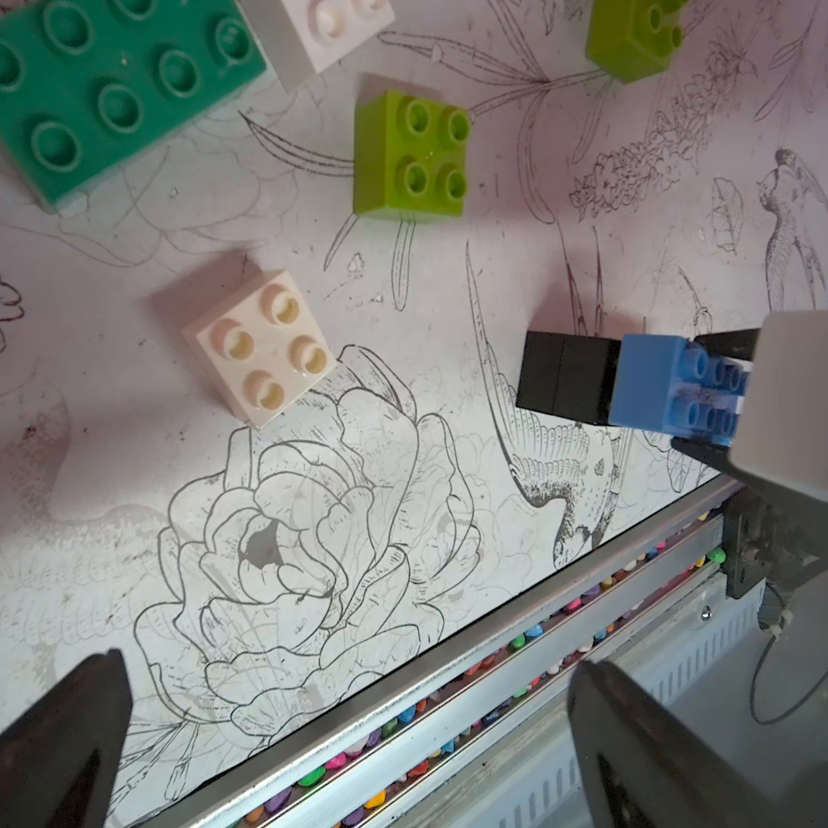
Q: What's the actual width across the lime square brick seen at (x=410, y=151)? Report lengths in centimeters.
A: A grasp on the lime square brick seen at (x=410, y=151) requires a jaw opening of about 3.6 centimeters.
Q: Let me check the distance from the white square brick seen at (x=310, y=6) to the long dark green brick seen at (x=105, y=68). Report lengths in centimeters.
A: The Euclidean distance from the white square brick seen at (x=310, y=6) to the long dark green brick seen at (x=105, y=68) measures 5.6 centimeters.
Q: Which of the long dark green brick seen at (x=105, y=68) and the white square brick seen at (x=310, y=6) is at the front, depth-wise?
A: For the long dark green brick seen at (x=105, y=68) versus the white square brick seen at (x=310, y=6), closer to the camera is the long dark green brick.
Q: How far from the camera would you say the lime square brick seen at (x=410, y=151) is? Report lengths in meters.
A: Measured from the camera, the lime square brick seen at (x=410, y=151) is 0.157 meters away.
